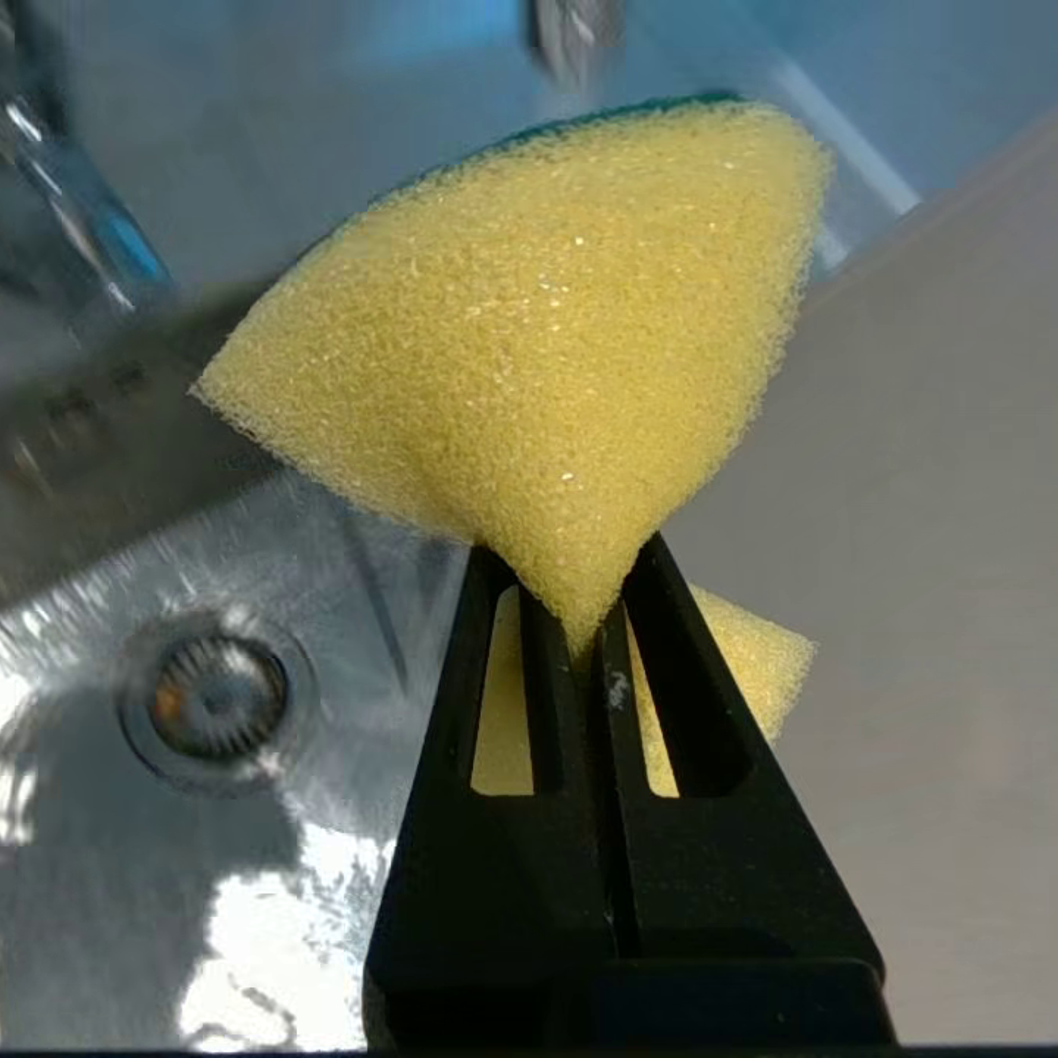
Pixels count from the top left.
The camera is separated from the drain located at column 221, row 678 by 54.4 centimetres.
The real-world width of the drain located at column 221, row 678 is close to 10.6 centimetres.
